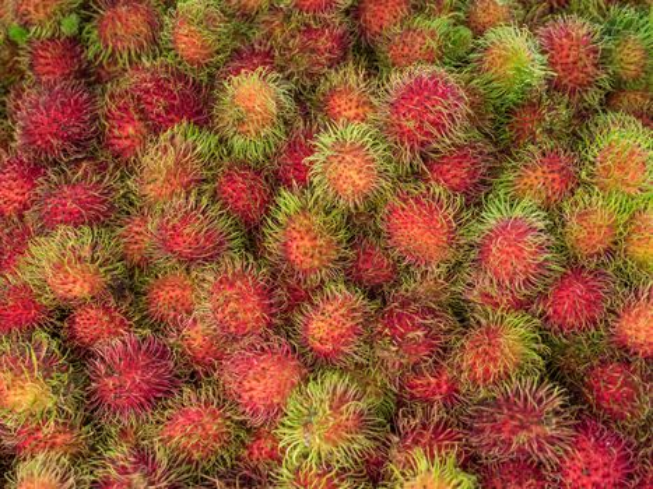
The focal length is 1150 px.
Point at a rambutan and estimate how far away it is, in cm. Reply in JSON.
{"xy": [330, 422], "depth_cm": 67.8}
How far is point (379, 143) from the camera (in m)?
0.726
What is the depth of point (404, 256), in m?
0.723
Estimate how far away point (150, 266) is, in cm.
76.0
